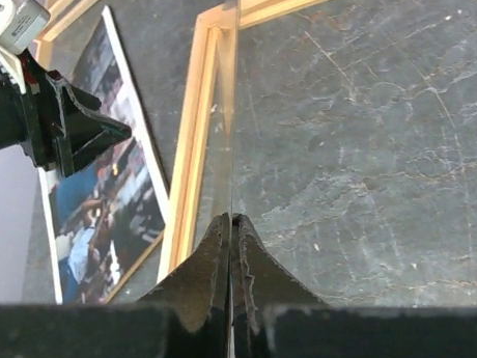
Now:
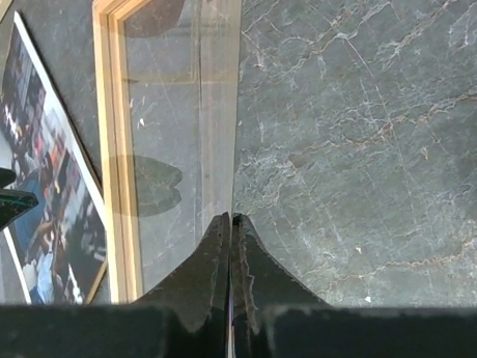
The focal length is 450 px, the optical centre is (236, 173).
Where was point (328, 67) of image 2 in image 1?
[414, 113]
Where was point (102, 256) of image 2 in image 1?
[151, 238]
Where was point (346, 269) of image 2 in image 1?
[399, 280]
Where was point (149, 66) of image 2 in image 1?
[239, 80]
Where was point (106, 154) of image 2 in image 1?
[182, 148]
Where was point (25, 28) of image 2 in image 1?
[113, 22]
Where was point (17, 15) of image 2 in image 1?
[107, 9]
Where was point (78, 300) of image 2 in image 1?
[114, 275]
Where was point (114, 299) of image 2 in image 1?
[161, 277]
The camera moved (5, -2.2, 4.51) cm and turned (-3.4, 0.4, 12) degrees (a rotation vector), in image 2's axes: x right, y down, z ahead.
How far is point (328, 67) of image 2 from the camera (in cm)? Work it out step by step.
In image 1: (414, 113)
Lens distortion: small
Corrected for the turn = (414, 113) rotated by (3.4, -0.4, -12) degrees = (393, 50)
Parallax in x = 393 − 328 = 65 px
Pixels from centre = 393 − 236 = 157 px
Depth = (focal length × move right − pixels from centre × move ahead) / parallax = (450 × 5 − 157 × 4.51) / 65 = (2250 − 708.07) / 65 = 1541.93 / 65 = 23.7 cm
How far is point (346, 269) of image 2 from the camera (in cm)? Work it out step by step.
In image 1: (399, 280)
Lens distortion: small
Corrected for the turn = (399, 280) rotated by (3.4, -0.4, -12) degrees = (410, 217)
Parallax in x = 410 − 346 = 64 px
Pixels from centre = 410 − 236 = 174 px
Depth = (focal length × move right − pixels from centre × move ahead) / parallax = (450 × 5 − 174 × 4.51) / 64 = (2250 − 784.74) / 64 = 1465.26 / 64 = 22.9 cm
